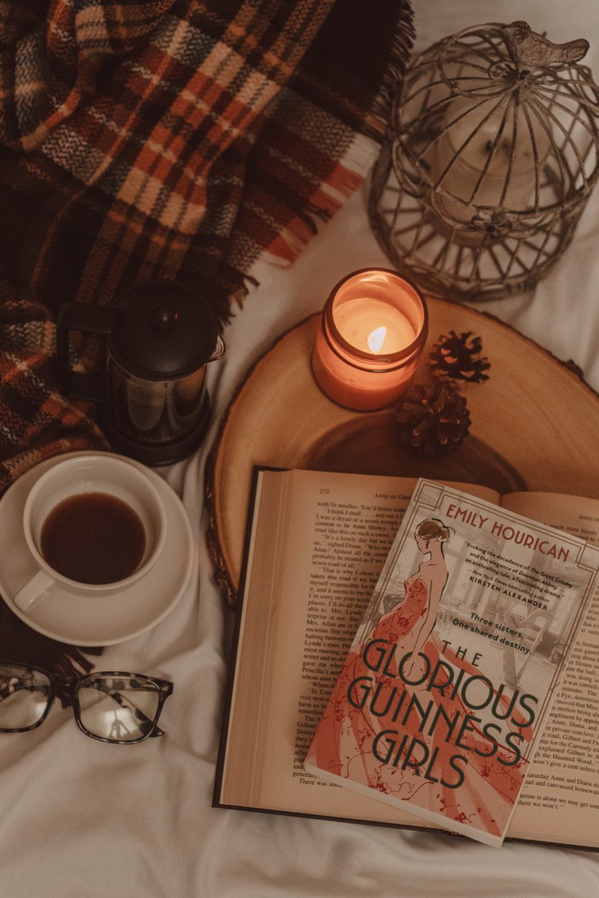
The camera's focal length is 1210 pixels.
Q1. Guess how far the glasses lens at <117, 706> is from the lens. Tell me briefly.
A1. Looks like 77.9 centimeters.

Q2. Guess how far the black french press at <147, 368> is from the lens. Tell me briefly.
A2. Looks like 72.1 centimeters.

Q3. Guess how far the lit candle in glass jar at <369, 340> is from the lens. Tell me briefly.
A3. Looks like 79.1 centimeters.

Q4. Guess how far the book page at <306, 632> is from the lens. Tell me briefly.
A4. Looks like 76.1 centimeters.

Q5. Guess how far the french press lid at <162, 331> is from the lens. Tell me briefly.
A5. Looks like 72.2 centimeters.

